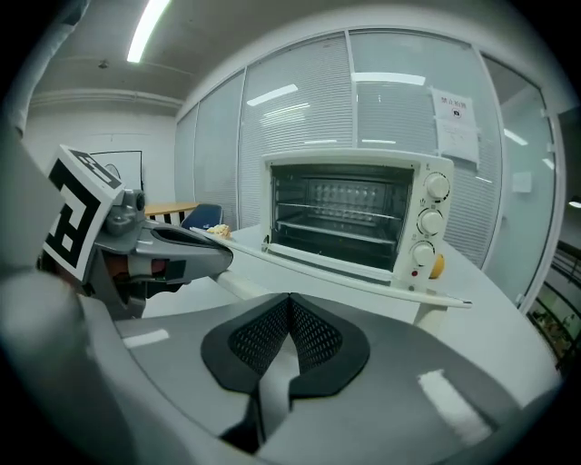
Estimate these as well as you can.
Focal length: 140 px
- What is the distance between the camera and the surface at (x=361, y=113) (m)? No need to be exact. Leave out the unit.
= 0.65
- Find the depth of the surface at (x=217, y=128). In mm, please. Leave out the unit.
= 1296
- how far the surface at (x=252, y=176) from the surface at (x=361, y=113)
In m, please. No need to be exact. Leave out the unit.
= 0.98
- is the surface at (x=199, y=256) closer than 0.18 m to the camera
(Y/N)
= Y
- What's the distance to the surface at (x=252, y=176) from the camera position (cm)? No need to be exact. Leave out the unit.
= 118
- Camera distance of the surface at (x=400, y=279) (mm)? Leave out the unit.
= 225
